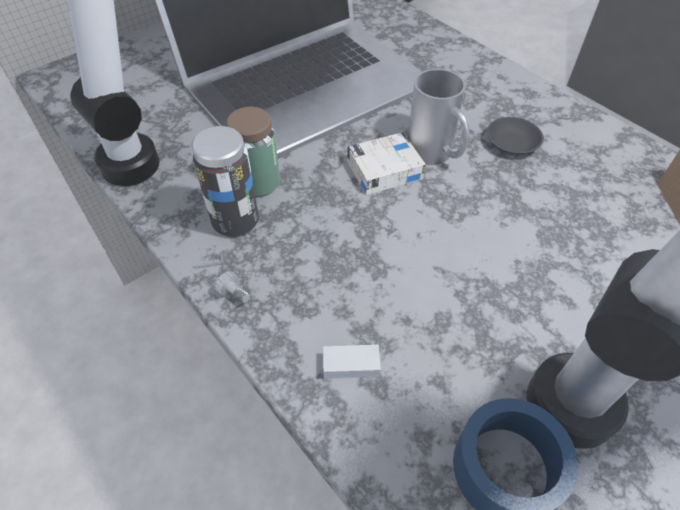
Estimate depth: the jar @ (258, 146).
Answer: The jar @ (258, 146) sits about 668 mm away.
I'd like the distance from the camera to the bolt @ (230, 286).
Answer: Looks like 625 mm.
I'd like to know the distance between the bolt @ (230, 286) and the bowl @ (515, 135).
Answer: Estimated: 486 mm.
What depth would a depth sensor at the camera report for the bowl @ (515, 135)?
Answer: About 812 mm.
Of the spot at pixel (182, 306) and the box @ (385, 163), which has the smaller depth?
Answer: Going with the box @ (385, 163).
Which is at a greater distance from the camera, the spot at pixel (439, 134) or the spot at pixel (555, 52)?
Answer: The spot at pixel (555, 52), by depth.
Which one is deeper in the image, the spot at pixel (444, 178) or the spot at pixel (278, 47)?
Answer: The spot at pixel (278, 47) is farther.
